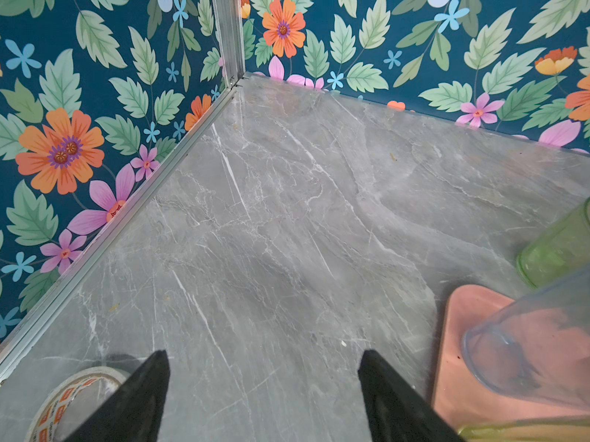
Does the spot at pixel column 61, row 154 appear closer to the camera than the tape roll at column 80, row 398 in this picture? no
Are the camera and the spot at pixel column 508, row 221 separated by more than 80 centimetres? no
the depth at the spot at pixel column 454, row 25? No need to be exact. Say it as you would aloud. forty-one centimetres
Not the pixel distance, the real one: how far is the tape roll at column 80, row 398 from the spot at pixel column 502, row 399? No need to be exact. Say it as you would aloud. forty centimetres
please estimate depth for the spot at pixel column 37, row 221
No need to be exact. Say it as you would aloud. twenty-seven centimetres
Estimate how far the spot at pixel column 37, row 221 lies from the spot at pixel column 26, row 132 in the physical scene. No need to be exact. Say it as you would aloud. ten centimetres
